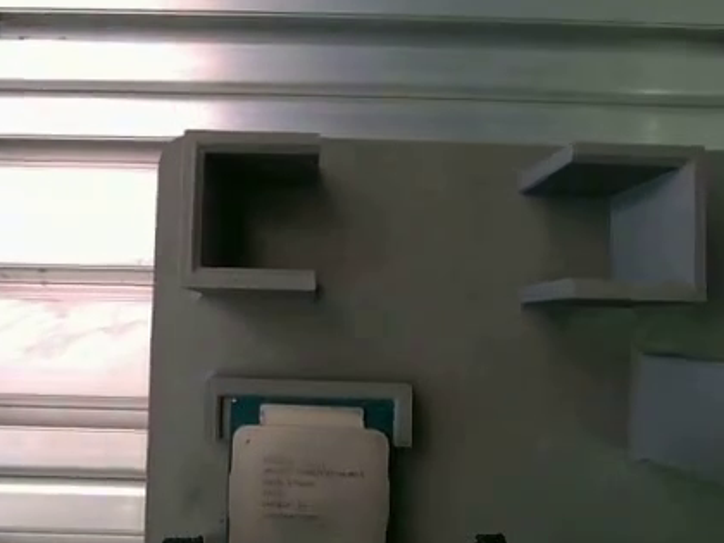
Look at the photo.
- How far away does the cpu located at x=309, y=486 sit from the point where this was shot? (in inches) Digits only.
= 7.2
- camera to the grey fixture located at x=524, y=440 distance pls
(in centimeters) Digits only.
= 20.5
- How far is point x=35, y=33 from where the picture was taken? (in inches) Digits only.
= 8.2
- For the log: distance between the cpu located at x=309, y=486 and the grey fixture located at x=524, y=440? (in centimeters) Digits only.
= 6.6
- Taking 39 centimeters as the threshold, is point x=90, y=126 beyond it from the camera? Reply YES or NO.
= NO.
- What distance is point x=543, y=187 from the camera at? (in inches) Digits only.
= 7.9
